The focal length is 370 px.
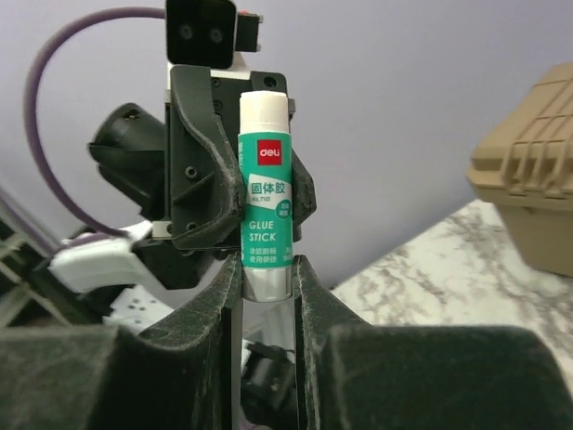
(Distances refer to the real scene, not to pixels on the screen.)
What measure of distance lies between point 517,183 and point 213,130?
0.379 metres

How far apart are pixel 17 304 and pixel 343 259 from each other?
2.359 m

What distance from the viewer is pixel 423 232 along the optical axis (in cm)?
72.7

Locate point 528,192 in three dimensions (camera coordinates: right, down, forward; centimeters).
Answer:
(26.5, -2.4, 39.3)

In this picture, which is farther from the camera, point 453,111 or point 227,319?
point 453,111

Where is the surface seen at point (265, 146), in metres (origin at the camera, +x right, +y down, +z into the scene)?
(-0.007, -0.024, 0.128)

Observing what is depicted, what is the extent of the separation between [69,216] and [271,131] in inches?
26.18

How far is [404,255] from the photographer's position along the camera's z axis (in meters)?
0.706

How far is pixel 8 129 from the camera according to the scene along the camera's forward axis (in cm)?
59.9

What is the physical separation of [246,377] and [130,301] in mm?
435

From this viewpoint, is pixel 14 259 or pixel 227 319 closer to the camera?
pixel 227 319

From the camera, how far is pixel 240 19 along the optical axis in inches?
8.92

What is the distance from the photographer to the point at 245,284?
0.110 metres

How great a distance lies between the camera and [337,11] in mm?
608

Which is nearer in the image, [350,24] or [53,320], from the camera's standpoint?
[350,24]

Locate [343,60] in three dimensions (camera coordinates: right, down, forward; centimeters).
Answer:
(10.0, -27.1, 63.7)

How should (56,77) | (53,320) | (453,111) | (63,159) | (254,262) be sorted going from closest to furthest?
(254,262) < (56,77) < (63,159) < (453,111) < (53,320)

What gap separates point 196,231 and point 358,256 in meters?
0.655

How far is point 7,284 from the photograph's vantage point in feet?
7.963

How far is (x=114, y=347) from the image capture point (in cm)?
3.5

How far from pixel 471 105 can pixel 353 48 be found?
10.13 inches

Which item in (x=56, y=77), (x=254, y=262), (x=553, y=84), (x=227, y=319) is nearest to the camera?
(x=227, y=319)

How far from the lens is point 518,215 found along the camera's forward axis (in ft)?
1.478
